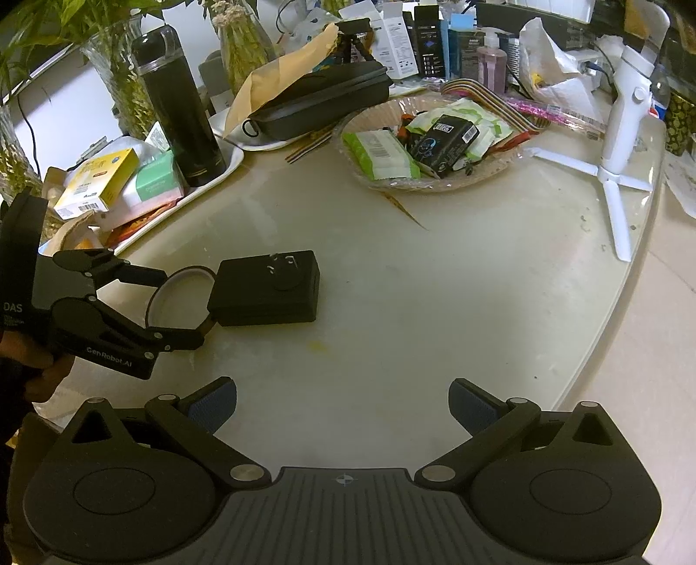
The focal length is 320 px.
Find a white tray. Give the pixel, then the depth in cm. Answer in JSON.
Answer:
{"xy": [232, 161], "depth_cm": 42.3}

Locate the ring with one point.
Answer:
(181, 300)

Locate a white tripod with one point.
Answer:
(618,131)

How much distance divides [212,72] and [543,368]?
35.29 inches

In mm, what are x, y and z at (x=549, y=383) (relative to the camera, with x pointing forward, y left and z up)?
(194, -145, -58)

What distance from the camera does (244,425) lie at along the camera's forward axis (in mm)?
213

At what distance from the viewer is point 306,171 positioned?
1.286 ft

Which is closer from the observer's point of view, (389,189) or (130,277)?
(130,277)

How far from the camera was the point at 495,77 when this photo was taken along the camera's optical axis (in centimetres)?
41.7

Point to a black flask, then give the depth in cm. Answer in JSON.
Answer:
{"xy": [179, 109], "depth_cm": 32.3}

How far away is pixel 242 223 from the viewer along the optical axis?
349mm

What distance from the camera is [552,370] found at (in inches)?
7.82

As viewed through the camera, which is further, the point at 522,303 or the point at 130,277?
the point at 130,277

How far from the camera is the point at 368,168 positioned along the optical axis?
1.057 feet

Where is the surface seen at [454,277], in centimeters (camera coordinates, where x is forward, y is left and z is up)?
(25.9, -9.1, 2.0)

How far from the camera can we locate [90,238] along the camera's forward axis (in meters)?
0.32

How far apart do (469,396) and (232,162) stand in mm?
444

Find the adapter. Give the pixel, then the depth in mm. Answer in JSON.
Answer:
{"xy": [268, 289], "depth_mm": 246}

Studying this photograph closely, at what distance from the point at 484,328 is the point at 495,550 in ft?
0.69

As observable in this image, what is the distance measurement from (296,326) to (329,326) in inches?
1.04

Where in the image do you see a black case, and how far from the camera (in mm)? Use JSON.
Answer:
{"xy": [322, 104], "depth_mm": 382}

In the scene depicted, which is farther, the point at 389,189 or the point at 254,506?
the point at 389,189

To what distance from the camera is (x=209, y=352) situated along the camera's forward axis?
0.25m
